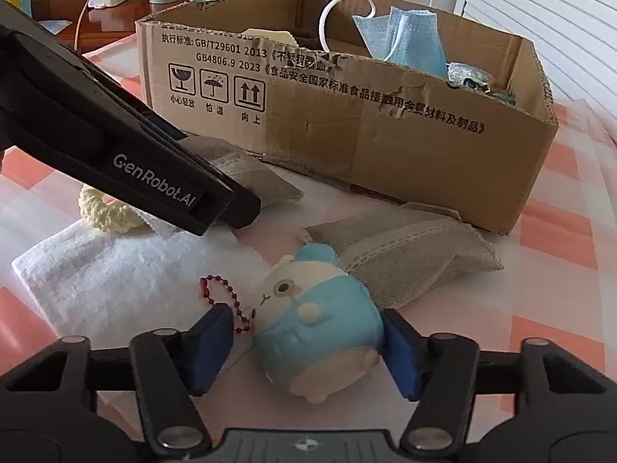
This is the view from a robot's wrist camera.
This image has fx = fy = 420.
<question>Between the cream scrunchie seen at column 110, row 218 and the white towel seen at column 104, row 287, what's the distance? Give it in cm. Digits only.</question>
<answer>3.9</answer>
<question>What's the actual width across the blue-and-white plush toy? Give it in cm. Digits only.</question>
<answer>3.9</answer>
